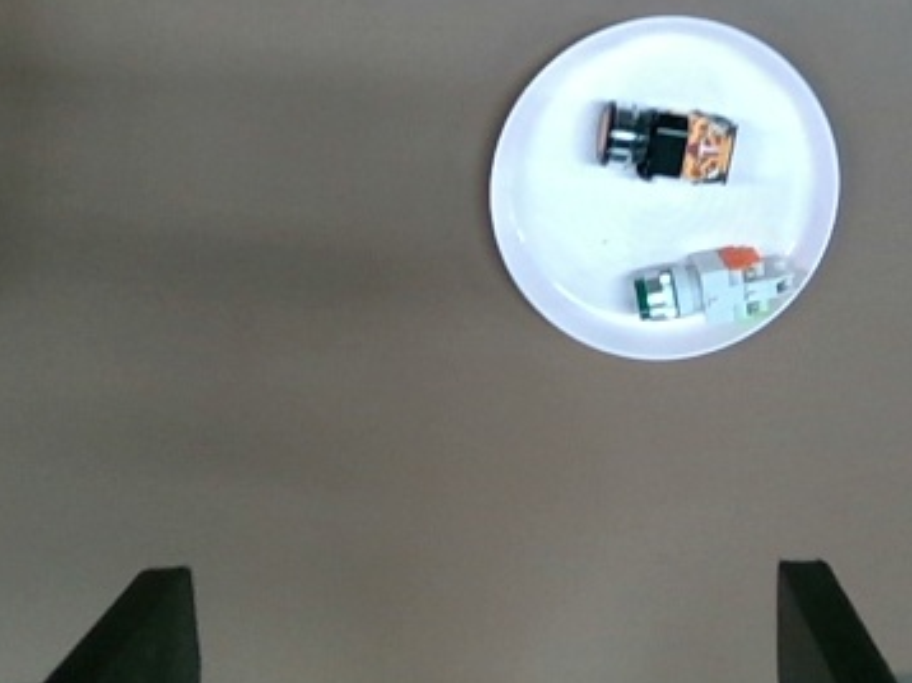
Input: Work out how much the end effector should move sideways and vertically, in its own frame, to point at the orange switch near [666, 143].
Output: right: 7 cm; up: 6 cm
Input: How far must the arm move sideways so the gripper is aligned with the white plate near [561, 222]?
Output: right: 2 cm
